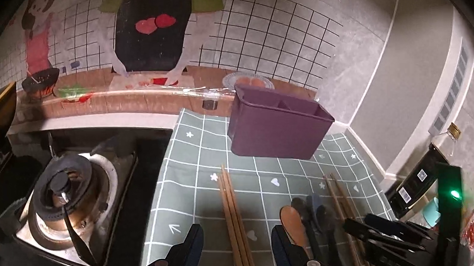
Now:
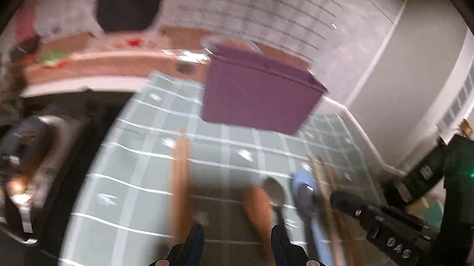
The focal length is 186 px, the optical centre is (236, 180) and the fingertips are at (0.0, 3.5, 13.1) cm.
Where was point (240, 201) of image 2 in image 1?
[278, 219]
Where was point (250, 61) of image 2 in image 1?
[270, 102]
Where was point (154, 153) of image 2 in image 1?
[203, 187]
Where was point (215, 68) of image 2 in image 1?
[242, 111]
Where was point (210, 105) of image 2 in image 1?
[239, 141]
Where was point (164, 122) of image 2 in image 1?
[205, 158]
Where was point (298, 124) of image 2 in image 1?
[313, 150]
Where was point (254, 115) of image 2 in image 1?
[277, 148]
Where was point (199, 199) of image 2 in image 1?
[246, 221]
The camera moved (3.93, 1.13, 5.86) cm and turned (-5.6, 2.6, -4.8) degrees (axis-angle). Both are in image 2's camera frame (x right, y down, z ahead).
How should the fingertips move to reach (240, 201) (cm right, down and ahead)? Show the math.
Match in image 1: (278, 219)
Lens distortion: too large to triangulate
Depth by eye ~ 20.7 cm
Right of the camera = (x - centre x) * depth / focal length = (240 - 236) * 20.7 / 186 = 0.4 cm
Down from the camera = (y - centre y) * depth / focal length = (201 - 180) * 20.7 / 186 = 2.3 cm
Offset = (right, down, depth) - fingertips = (0.4, 2.3, 20.7) - (0.0, 3.5, 13.1) = (0.4, -1.2, 7.6) cm
Is that point where the fingertips would close? no
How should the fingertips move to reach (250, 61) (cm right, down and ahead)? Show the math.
Match in image 1: (270, 102)
Lens distortion: too large to triangulate
Depth by eye ~ 25.8 cm
Right of the camera ~ 2.3 cm
Down from the camera ~ -19.6 cm
Offset = (right, down, depth) - fingertips = (2.3, -19.6, 25.8) - (0.0, 3.5, 13.1) = (2.3, -23.1, 12.7) cm
Is that point where the fingertips would close? no
